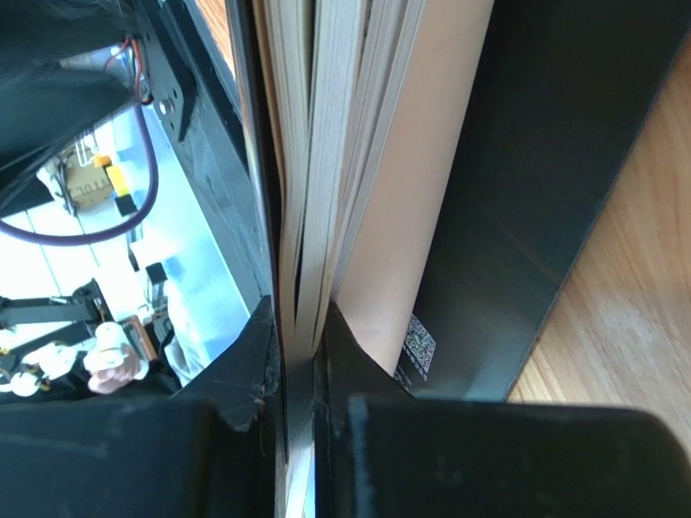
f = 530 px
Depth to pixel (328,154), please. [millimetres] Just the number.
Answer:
95
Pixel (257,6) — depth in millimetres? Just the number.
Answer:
82
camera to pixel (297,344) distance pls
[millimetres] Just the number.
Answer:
104
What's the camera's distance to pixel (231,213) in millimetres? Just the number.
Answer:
329
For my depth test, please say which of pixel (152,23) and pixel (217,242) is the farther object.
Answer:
pixel (217,242)
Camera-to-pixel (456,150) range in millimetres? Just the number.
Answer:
137
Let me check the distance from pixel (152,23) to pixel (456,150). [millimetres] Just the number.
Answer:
241
